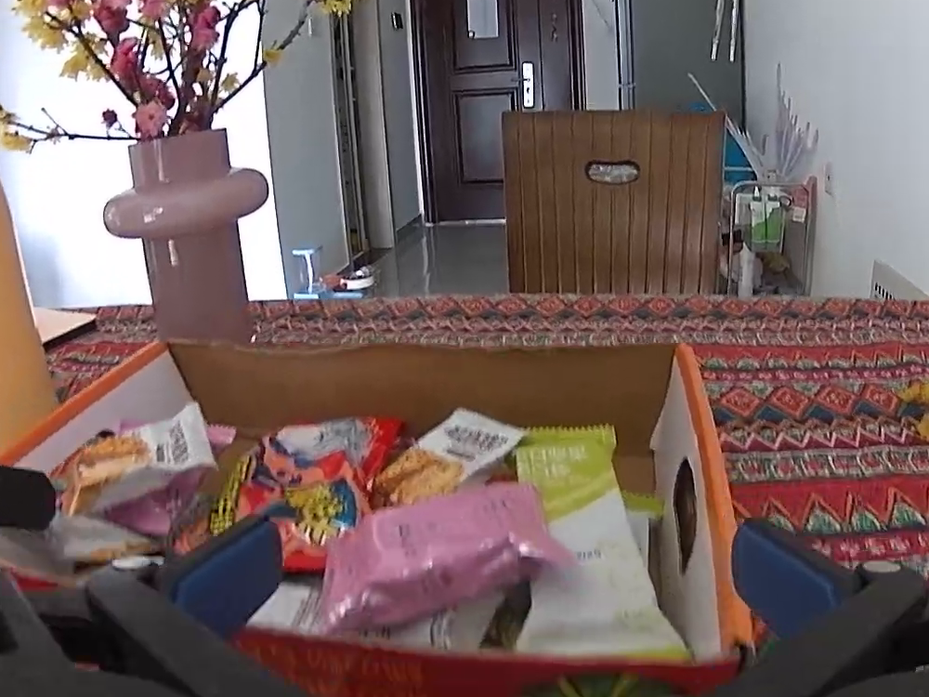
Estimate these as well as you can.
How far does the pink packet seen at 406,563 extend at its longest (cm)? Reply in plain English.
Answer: Best guess, 8.4 cm.
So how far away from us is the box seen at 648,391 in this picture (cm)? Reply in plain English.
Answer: Depth: 37.8 cm.
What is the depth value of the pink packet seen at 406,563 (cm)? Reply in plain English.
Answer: Estimated at 22.0 cm.
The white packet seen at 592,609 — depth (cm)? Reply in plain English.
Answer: About 22.0 cm from the camera.
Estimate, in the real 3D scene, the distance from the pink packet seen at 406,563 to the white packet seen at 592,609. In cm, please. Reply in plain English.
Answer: ~6.4 cm
